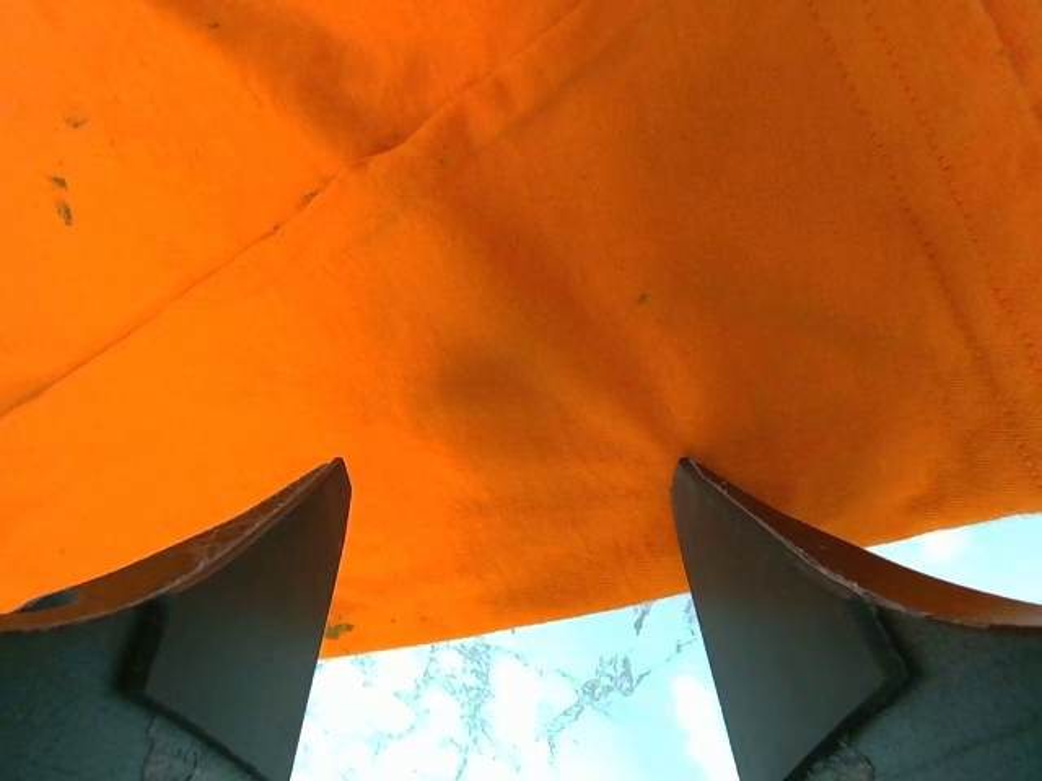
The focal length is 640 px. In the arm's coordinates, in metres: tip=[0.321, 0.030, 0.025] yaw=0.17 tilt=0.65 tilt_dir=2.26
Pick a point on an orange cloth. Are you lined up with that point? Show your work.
Orange cloth: pixel (512, 256)
Where the gripper would land if lowered straight down: (529, 458)
Error right in the image: about -0.005 m
Error up in the image: about 0.050 m
Image right, in the arm's axes = (cos(yaw), sin(yaw)) = (cos(0.17), sin(0.17)) = (0.986, 0.169)
Image up, in the arm's axes = (-sin(yaw), cos(yaw)) = (-0.169, 0.986)
Move = error right * image right + error up * image up = -0.005 * (0.986, 0.169) + 0.050 * (-0.169, 0.986) = (-0.013, 0.048) m
Target = tip + move = (0.321, 0.030) + (-0.013, 0.048) = (0.308, 0.078) m
Length of the move = sqrt((-0.013)^2 + 0.048^2) = 0.050 m
Lined up (within 0.02 m)? 0.050 >= 0.02, so no
